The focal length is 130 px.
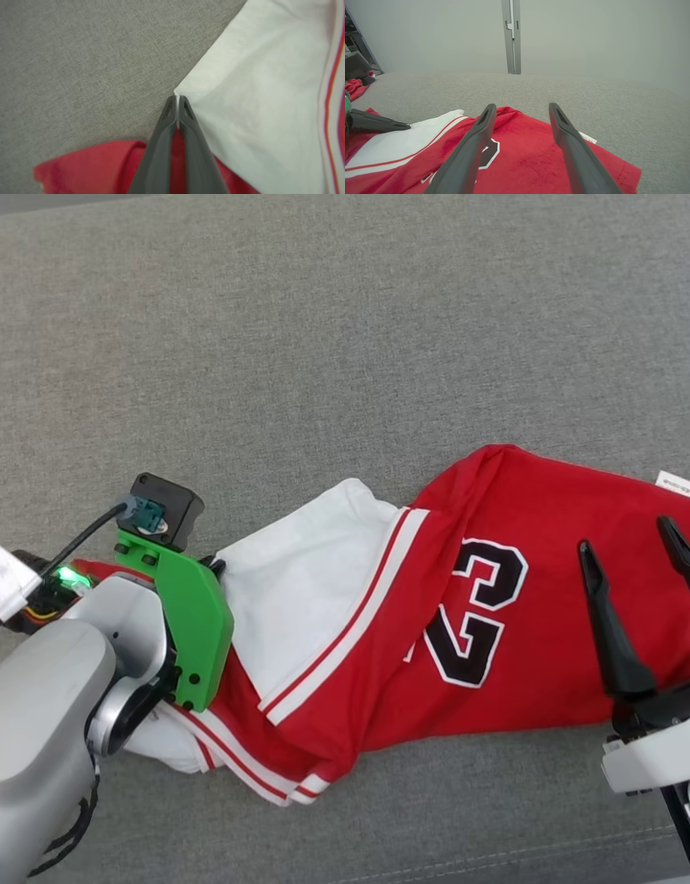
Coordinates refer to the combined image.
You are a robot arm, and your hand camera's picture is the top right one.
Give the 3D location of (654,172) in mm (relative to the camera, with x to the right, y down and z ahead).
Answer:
(177, 97, 163)

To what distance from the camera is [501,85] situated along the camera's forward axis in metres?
0.365

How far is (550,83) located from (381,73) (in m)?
1.251

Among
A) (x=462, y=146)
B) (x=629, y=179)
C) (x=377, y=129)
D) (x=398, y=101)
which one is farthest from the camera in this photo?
(x=398, y=101)

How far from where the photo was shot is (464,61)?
0.772 m

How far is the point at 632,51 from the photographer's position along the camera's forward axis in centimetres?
58.7

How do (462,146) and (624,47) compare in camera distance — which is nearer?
(462,146)

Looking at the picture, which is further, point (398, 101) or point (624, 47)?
point (624, 47)

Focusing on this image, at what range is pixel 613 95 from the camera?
0.312m

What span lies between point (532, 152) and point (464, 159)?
120 millimetres

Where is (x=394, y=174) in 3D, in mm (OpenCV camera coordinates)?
(-139, 87, 143)

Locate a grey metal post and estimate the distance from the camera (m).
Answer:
(509, 38), 0.657 m

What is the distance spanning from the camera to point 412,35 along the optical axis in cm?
74.1

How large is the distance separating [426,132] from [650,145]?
1.123 ft

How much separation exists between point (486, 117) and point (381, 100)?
1.288 feet

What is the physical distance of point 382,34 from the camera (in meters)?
0.771

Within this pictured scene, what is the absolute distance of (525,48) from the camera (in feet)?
2.195

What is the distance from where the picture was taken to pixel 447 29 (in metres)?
0.687
